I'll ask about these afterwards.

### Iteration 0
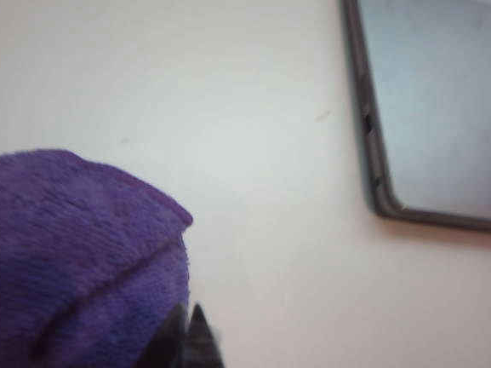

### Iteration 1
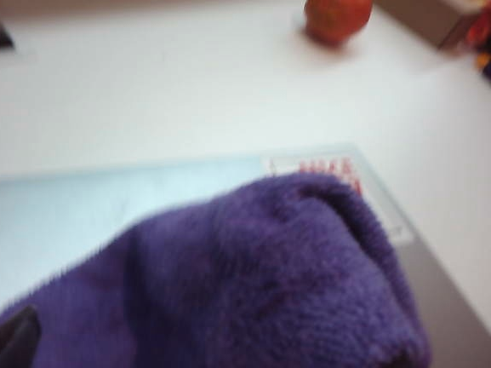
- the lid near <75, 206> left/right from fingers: 7.9 cm to the left.
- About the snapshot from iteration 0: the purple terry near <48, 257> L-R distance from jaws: 4.7 cm to the left.
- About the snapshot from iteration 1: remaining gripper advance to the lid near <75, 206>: 12.0 cm.
